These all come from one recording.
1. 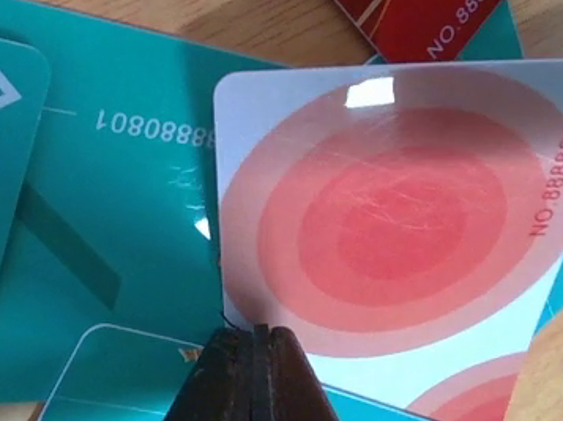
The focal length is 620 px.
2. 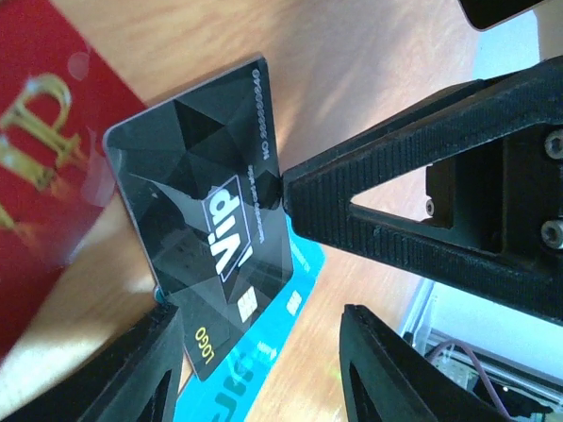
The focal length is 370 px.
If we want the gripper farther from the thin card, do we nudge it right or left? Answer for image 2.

Right

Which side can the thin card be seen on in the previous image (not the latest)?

Right

